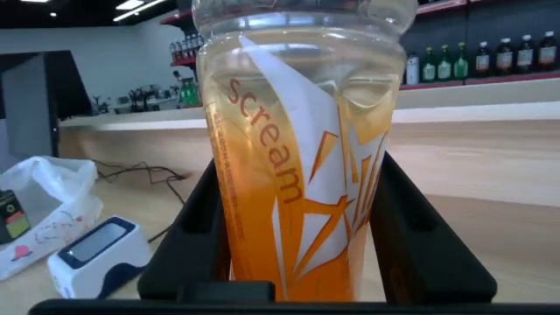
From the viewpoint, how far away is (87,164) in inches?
25.45

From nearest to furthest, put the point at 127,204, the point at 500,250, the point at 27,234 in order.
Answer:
the point at 500,250
the point at 27,234
the point at 127,204

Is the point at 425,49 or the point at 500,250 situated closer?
the point at 500,250

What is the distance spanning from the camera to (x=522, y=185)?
15.24 inches

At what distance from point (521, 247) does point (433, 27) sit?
1.564 metres

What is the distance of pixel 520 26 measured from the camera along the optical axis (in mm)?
1343

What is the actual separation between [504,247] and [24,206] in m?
0.833

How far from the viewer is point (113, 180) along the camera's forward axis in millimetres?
782

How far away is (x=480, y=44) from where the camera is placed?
1.394m

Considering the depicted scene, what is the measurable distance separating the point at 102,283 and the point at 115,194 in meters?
0.387

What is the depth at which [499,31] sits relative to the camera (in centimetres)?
139.3

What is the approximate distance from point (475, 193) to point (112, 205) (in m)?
0.696

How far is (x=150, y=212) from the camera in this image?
567 millimetres

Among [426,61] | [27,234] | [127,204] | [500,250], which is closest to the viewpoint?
[500,250]

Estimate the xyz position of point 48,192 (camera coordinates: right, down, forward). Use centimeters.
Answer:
(-48.2, 6.9, 59.1)

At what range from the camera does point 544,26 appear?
130.1cm

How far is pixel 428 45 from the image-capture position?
1586 millimetres

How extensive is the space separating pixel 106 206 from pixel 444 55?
162.2 centimetres

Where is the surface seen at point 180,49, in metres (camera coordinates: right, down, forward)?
(-0.763, -0.844, 2.194)

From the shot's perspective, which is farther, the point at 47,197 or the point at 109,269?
the point at 47,197

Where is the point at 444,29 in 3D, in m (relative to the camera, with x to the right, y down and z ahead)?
(0.878, -0.691, 1.512)

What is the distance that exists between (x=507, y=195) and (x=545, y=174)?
0.050 metres

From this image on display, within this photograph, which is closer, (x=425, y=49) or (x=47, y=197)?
(x=47, y=197)
